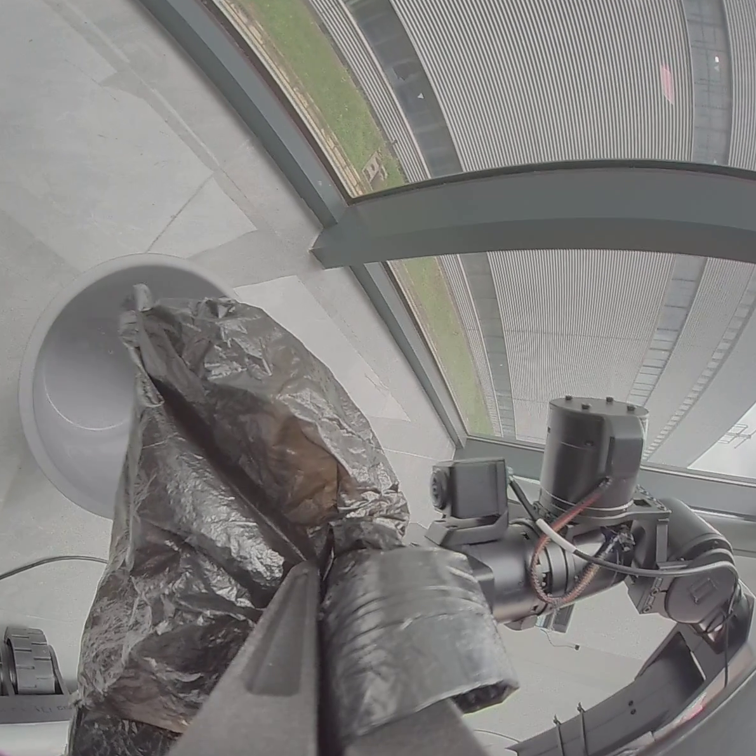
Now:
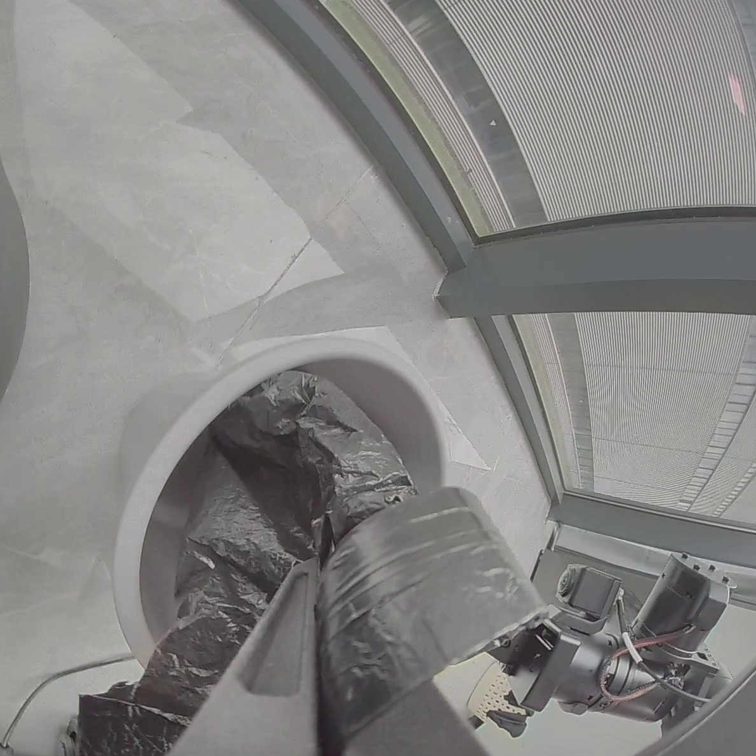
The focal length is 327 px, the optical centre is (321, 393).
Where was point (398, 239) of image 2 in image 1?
[272, 201]
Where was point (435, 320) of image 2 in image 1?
[310, 270]
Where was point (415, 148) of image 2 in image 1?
[289, 122]
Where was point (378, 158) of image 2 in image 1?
[255, 131]
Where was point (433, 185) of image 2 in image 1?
[306, 153]
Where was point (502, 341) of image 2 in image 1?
[378, 288]
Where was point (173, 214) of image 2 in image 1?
[73, 186]
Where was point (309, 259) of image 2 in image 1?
[186, 218]
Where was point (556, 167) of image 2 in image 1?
[409, 134]
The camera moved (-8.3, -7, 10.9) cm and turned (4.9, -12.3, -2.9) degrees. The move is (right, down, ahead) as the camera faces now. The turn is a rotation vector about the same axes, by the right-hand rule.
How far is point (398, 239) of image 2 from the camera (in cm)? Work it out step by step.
In image 1: (272, 201)
Lens distortion: too large to triangulate
Depth by eye ≈ 53.9 cm
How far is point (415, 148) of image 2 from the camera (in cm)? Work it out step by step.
In image 1: (289, 122)
Lens distortion: too large to triangulate
Depth by eye ≈ 48.5 cm
